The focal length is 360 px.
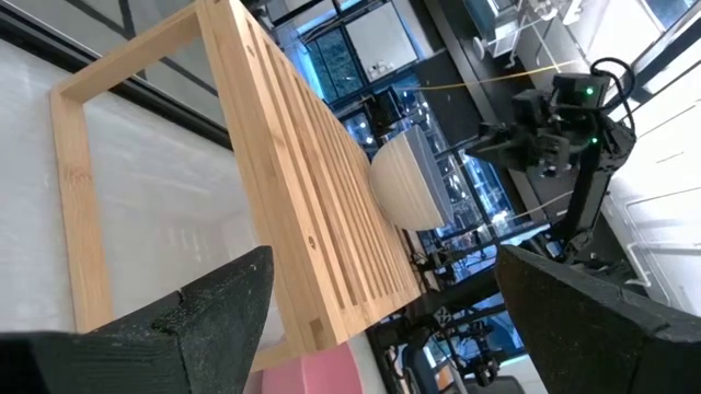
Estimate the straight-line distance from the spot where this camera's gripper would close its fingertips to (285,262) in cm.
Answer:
10.3

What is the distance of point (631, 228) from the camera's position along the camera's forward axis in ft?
12.704

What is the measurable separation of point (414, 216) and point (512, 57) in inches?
183.80

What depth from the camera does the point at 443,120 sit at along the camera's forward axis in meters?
4.410

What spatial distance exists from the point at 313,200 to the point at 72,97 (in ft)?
0.769

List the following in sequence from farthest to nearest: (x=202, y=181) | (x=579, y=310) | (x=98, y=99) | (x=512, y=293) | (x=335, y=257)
(x=202, y=181)
(x=98, y=99)
(x=335, y=257)
(x=512, y=293)
(x=579, y=310)

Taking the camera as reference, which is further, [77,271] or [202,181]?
[202,181]

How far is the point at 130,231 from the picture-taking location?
310 mm

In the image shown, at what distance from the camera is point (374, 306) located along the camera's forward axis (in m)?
0.271

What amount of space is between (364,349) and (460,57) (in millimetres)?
4502

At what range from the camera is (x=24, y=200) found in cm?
23.9

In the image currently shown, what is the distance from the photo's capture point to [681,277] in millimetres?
3408

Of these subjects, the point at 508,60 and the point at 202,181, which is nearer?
the point at 202,181

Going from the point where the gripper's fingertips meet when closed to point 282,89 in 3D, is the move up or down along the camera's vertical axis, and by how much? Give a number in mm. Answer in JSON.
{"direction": "up", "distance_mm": 108}

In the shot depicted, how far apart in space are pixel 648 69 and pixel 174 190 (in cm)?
278.5

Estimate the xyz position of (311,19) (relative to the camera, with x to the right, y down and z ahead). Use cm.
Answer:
(-56.4, -242.3, 470.7)

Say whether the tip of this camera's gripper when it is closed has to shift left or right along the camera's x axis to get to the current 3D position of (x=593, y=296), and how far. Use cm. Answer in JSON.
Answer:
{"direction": "right", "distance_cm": 3.8}

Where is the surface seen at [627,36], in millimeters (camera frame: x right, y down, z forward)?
(2341, -1407, 3007)

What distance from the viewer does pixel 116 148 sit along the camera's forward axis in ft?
1.094

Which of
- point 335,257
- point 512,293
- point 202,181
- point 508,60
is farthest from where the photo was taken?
point 508,60

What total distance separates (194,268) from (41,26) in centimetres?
24.5

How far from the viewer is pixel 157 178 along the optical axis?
0.369 metres

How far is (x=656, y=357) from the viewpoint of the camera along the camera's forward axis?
0.056 meters

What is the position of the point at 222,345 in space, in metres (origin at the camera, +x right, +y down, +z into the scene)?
(-0.027, 0.030, 0.074)

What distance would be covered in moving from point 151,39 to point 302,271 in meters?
0.223

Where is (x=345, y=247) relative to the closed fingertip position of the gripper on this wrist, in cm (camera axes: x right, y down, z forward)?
(-1.6, 1.6, 15.6)

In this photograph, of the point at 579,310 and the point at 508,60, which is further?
the point at 508,60
